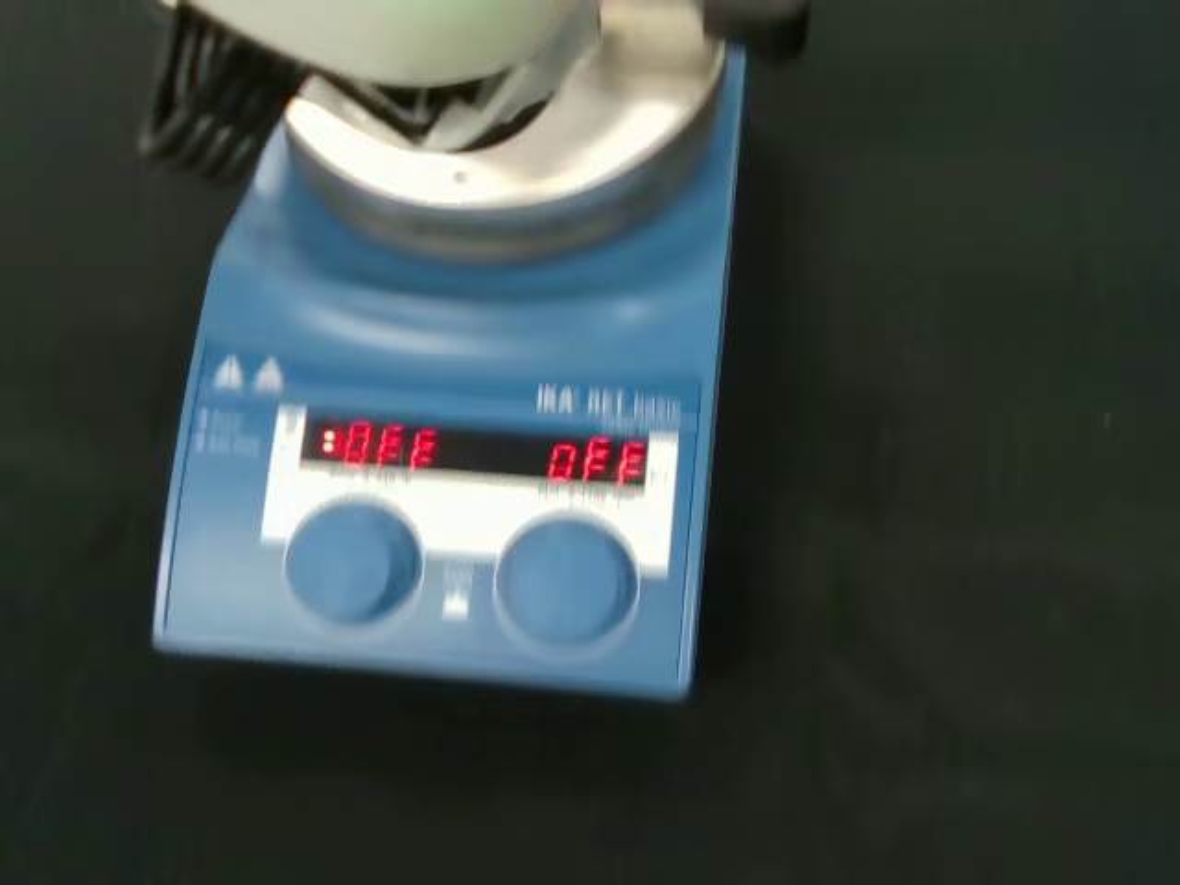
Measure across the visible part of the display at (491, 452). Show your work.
Real size: about 10.3 cm
Edges: (305, 439), (645, 463)
Size in the image = sqrt((645 - 305)^2 + (463 - 439)^2) = 341 px
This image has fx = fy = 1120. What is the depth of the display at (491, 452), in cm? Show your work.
Depth = focal length * real size / size in the image = 1120 * 10.3 / 341 = 33.8 cm
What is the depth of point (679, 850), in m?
0.33
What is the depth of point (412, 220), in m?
0.34
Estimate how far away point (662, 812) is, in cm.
32.9
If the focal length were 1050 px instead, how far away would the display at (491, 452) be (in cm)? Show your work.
Depth = focal length * real size / size in the image = 1050 * 10.3 / 341 = 31.7 cm
